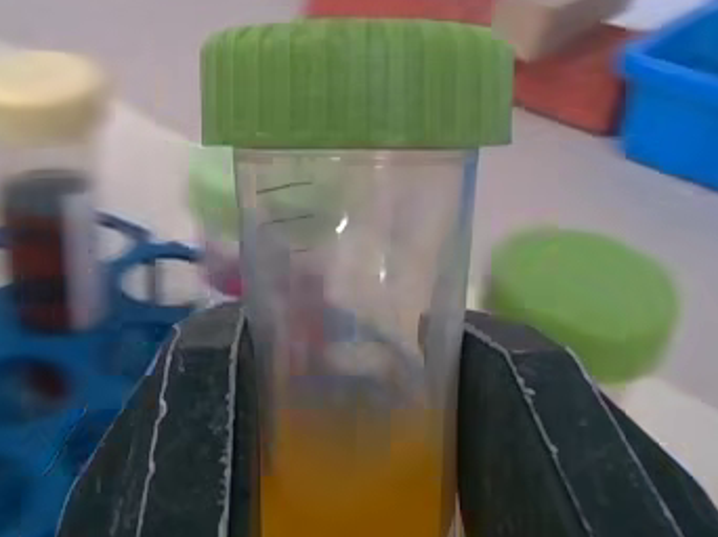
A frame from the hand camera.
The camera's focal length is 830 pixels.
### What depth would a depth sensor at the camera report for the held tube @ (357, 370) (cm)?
8.3

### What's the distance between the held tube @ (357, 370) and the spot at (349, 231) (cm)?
1.4

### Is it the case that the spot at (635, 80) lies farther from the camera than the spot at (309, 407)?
Yes

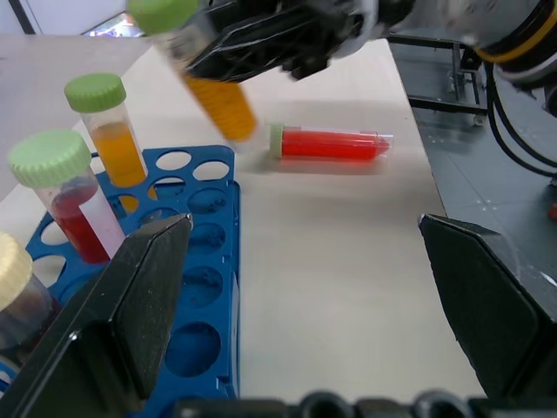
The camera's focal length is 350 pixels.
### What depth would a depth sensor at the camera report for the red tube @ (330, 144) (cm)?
32.5

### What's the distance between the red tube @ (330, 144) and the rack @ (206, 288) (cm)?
18.9

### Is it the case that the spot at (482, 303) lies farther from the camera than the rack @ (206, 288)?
No

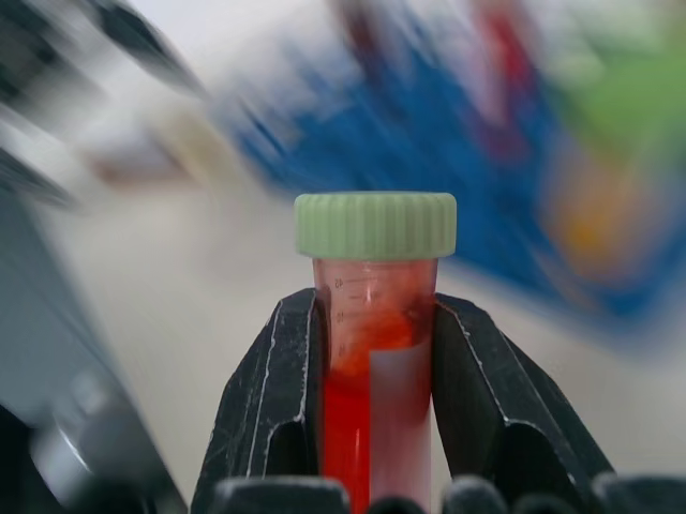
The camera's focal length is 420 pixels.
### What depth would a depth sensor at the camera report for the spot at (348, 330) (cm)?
8.1

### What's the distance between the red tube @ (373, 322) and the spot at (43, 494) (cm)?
32.6

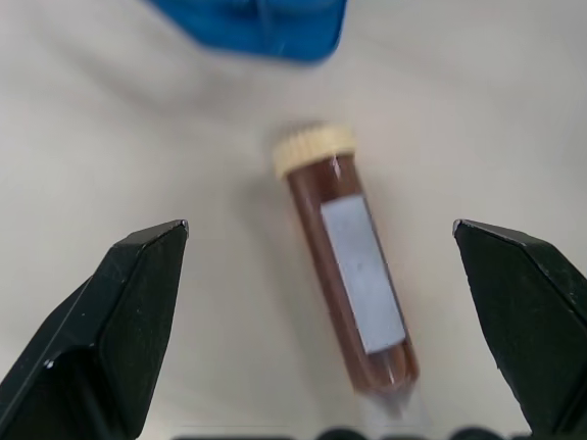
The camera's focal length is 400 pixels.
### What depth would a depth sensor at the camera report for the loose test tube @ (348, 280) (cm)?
15.5

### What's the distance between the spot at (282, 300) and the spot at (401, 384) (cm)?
5.6

